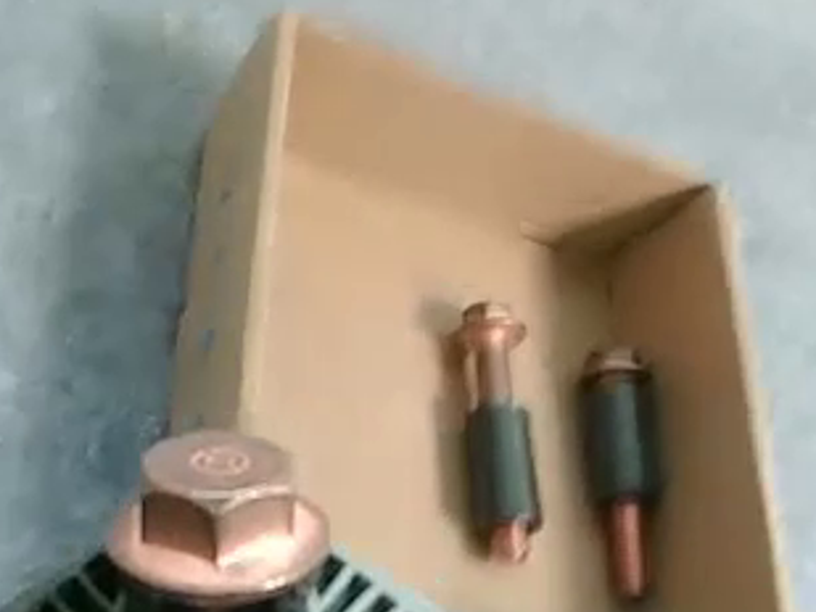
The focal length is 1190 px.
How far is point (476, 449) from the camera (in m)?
0.33
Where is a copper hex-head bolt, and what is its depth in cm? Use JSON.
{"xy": [217, 536], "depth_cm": 11.1}
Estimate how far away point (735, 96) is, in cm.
46.3
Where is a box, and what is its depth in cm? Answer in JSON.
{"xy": [376, 199], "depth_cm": 36.3}
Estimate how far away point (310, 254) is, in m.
0.34
